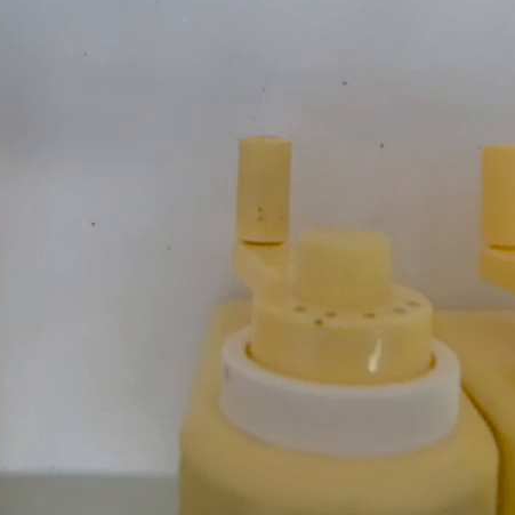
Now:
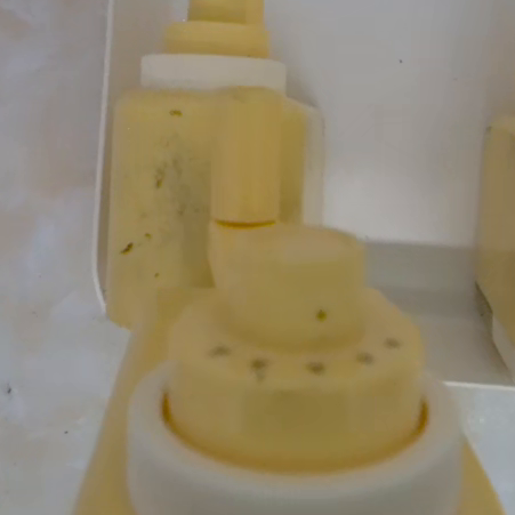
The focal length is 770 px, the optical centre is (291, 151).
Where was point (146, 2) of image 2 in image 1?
out of view
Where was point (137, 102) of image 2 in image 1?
out of view
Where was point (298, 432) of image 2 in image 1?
out of view
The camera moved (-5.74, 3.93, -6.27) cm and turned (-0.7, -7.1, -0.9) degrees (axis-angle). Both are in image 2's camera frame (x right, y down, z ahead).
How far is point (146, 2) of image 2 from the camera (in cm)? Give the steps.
Same point in image 1: out of view, so can't triangulate
Depth by eye ≈ 22.9 cm
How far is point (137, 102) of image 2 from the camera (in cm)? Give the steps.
Same point in image 1: out of view, so can't triangulate
Depth by eye ≈ 16.9 cm
